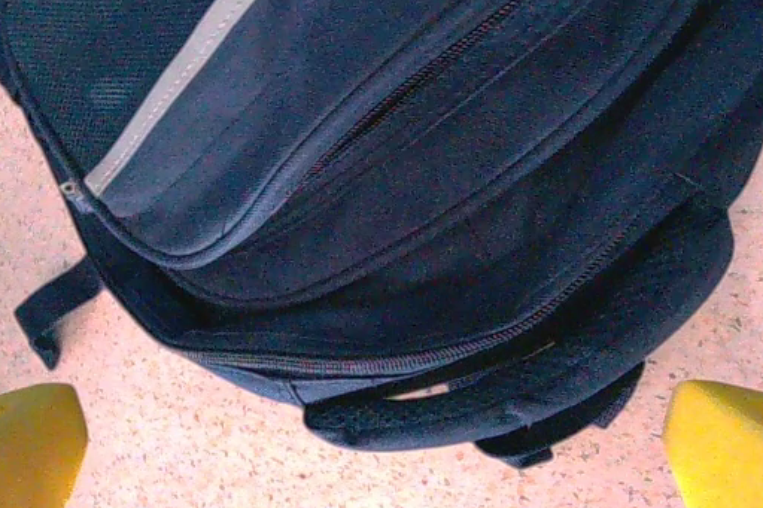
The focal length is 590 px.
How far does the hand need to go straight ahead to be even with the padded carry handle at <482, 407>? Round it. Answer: 6 centimeters
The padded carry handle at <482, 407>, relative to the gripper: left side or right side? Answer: Right
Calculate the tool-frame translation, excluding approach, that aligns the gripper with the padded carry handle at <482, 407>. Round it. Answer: Right: 3 centimeters, then down: 7 centimeters
